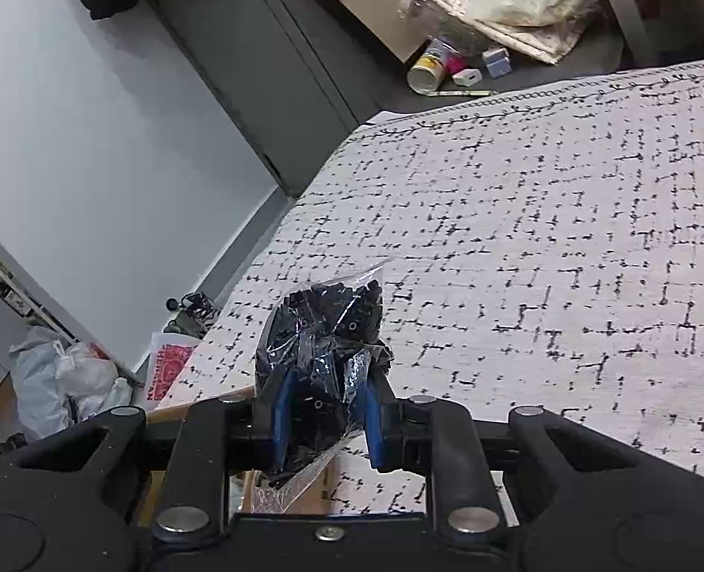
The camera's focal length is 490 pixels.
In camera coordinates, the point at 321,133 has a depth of 166 cm.
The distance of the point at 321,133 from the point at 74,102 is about 85 cm.
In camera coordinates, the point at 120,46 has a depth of 140 cm.
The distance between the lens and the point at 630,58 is 68 cm.
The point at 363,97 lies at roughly 144 cm from the camera.
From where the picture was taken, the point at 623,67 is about 65 cm away.
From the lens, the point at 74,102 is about 131 cm away.
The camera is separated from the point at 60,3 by 120 cm.
